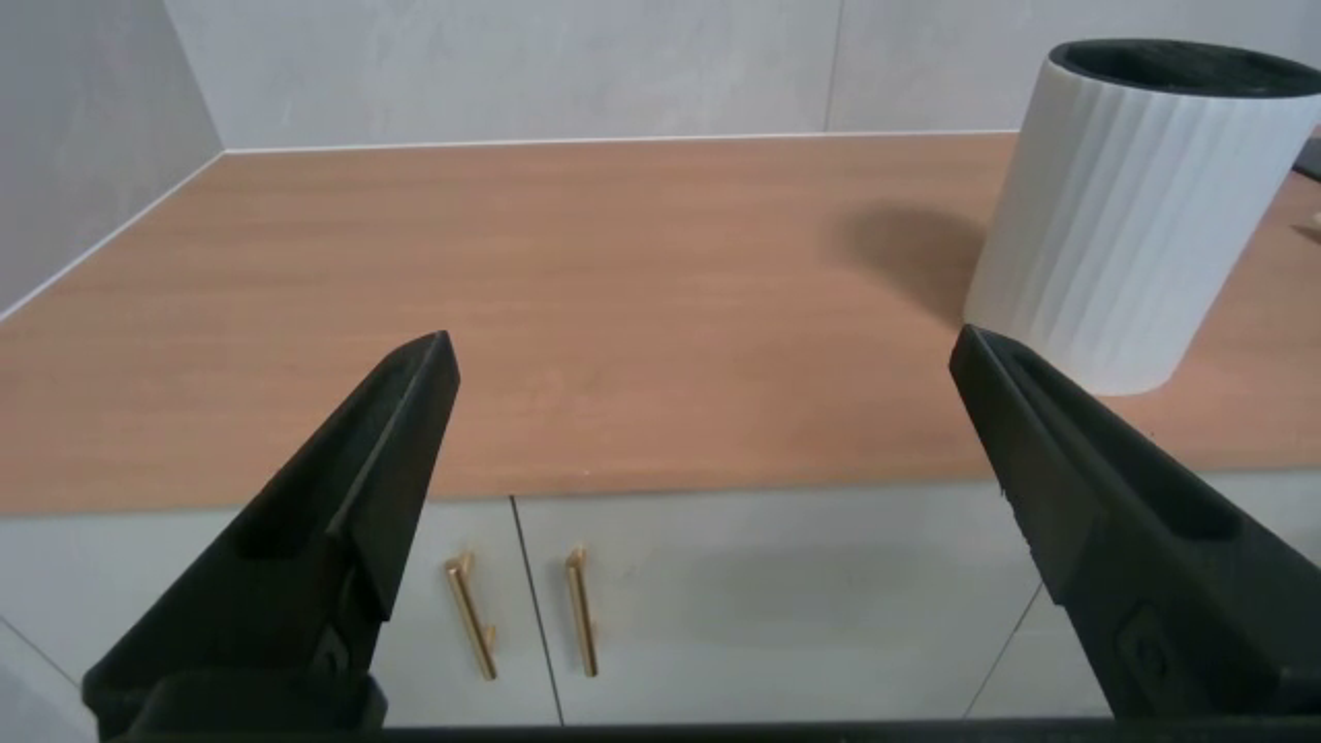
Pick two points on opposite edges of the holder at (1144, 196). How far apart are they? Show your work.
True size ≈ 14.6 cm
Edge pixels: (1022, 128), (1242, 252)
Size in the image = √((1242 - 1022)² + (252 - 128)²) = 253 px
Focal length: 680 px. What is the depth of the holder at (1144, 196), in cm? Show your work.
Distance from the camera = focal length × true size / size in the image = 680 × 14.6 / 253 = 39.2 cm
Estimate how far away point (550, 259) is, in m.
0.613
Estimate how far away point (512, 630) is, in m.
0.537
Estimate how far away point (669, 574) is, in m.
0.489
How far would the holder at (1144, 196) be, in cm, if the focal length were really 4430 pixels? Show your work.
Distance from the camera = focal length × true size / size in the image = 4430 × 14.6 / 253 = 255.6 cm
